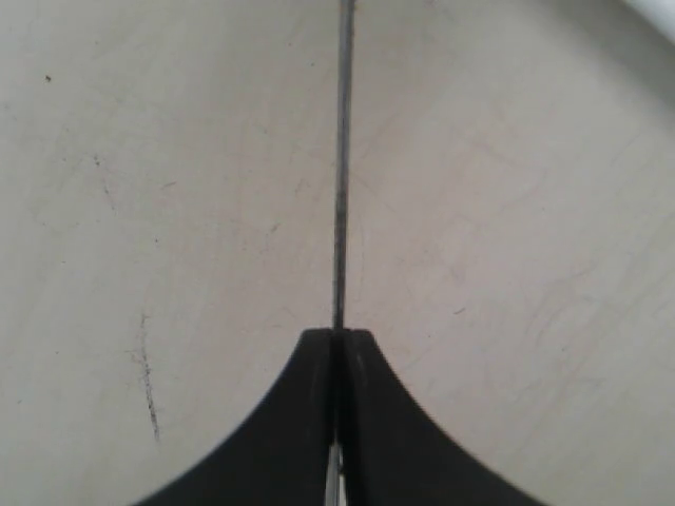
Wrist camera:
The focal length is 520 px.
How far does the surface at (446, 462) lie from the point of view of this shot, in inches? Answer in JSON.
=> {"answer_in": 2.7}
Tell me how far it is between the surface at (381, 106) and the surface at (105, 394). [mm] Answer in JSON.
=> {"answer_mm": 181}
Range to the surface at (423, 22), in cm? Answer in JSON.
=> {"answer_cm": 18.3}
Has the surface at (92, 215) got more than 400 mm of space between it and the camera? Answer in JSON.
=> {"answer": false}
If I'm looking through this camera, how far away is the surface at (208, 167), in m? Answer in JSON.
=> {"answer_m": 0.206}
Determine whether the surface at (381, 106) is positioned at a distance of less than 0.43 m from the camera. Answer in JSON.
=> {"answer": true}
